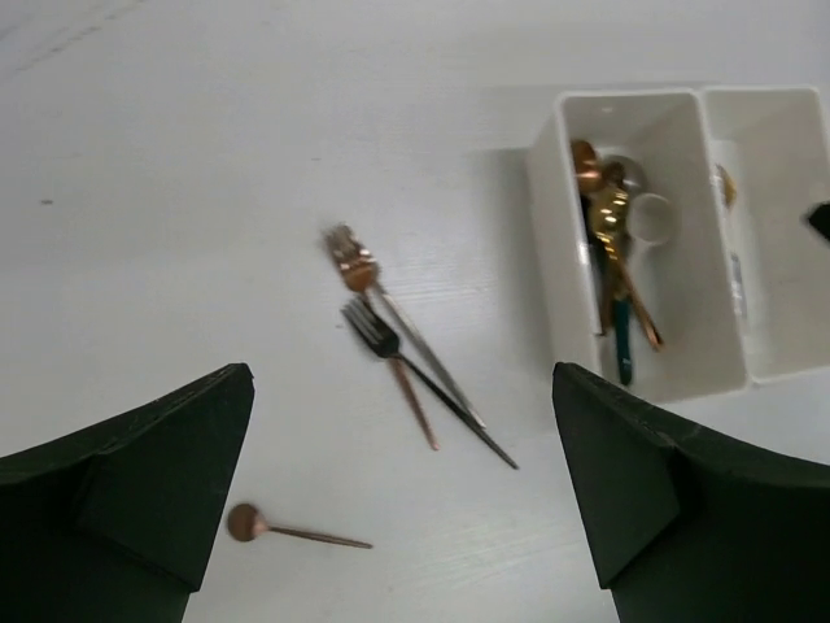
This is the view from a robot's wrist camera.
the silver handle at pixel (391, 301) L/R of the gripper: left
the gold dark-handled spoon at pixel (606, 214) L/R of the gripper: right
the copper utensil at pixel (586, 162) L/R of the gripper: right
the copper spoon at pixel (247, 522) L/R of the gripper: left
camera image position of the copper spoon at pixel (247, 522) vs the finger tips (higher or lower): lower
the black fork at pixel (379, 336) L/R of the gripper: left
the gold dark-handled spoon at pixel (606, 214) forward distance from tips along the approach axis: 28 cm
